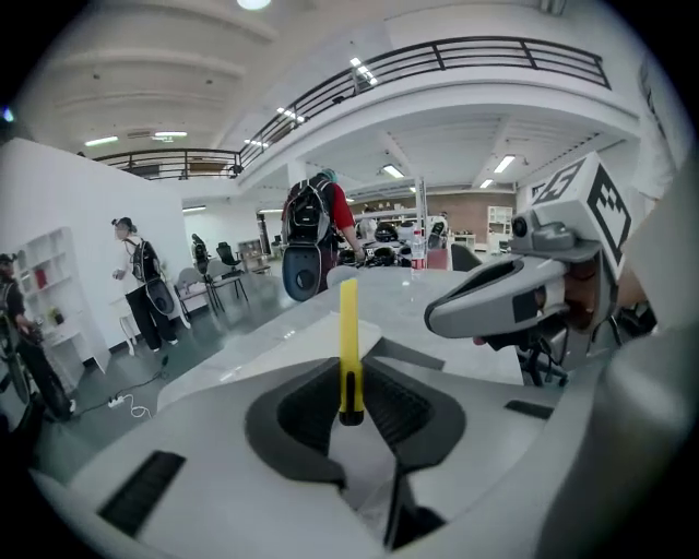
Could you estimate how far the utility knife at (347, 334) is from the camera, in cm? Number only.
11.2
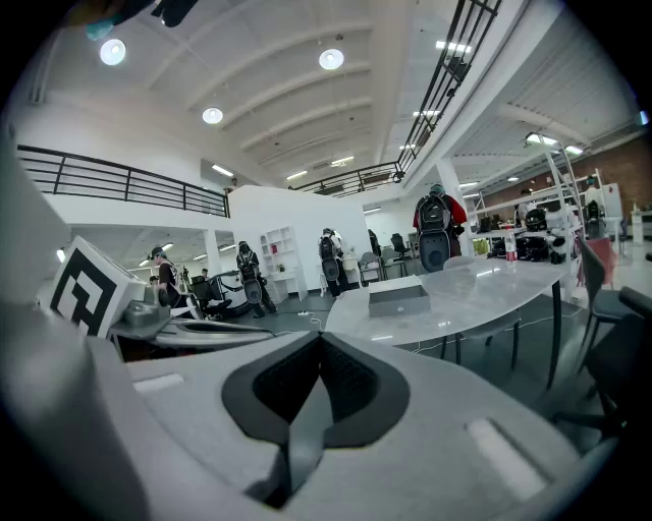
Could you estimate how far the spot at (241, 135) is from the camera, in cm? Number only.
469.6
